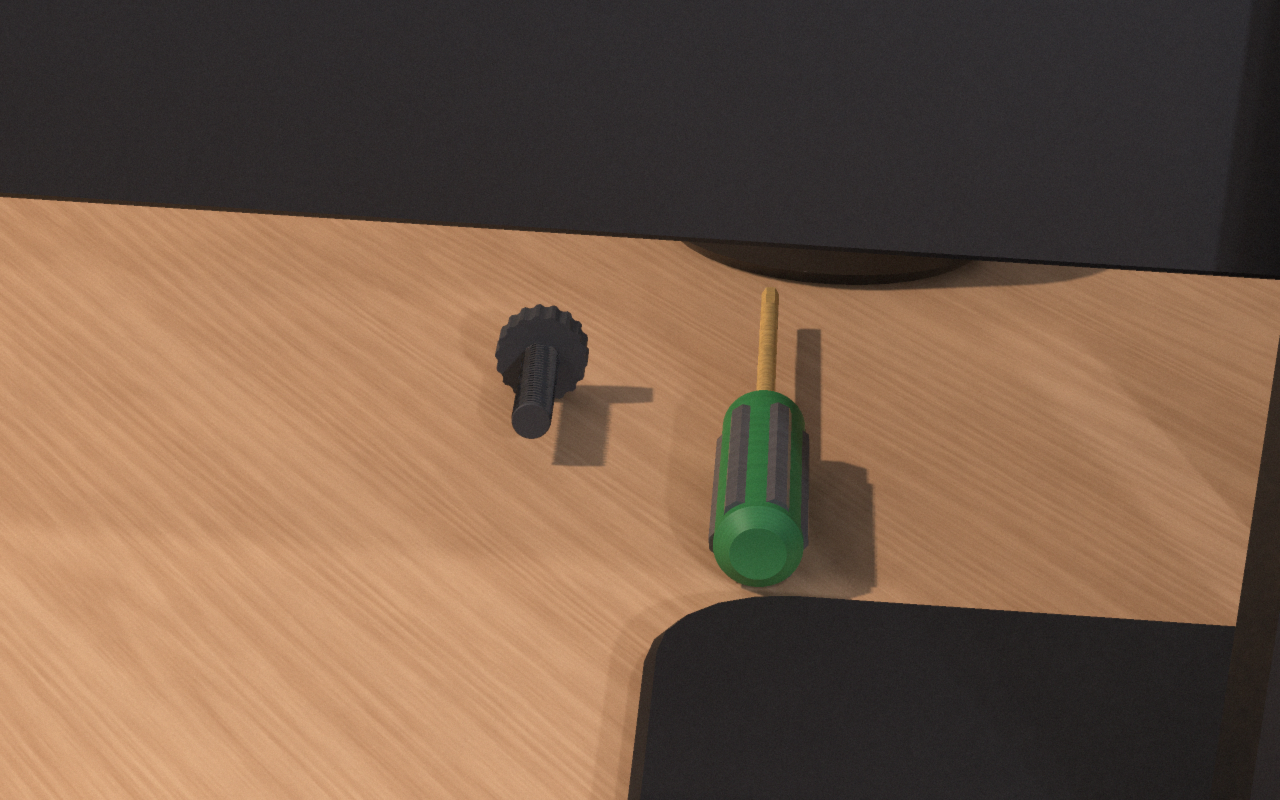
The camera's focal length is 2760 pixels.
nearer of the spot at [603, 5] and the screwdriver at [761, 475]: The spot at [603, 5]
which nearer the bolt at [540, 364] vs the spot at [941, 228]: The spot at [941, 228]
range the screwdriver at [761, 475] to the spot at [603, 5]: 17.2cm
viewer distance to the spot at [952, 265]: 65.1cm
